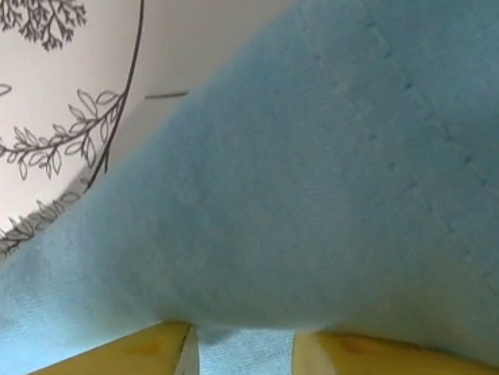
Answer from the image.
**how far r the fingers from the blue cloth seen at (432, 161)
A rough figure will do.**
around 2 inches

